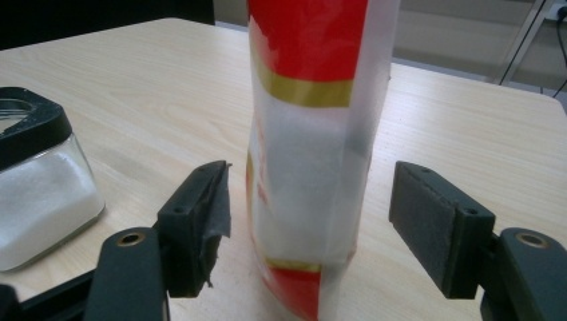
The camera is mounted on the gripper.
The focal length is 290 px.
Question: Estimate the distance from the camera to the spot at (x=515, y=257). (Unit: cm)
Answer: 5.8

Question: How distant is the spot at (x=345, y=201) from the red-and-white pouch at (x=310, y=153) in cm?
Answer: 2.1

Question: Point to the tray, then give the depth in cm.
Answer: not in the image

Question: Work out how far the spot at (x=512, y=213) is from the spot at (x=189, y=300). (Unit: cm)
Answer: 24.4

